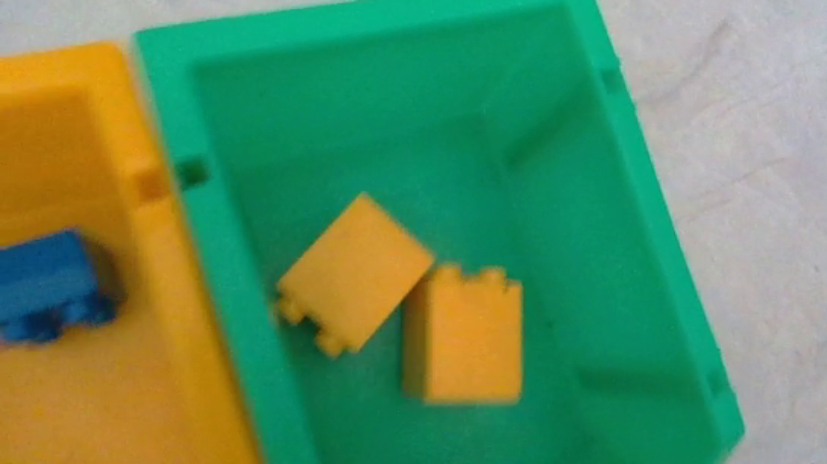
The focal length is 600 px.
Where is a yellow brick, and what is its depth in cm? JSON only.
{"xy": [361, 267], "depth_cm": 18.4}
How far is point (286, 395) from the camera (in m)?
0.131
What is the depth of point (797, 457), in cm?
26.2
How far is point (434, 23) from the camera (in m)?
0.153
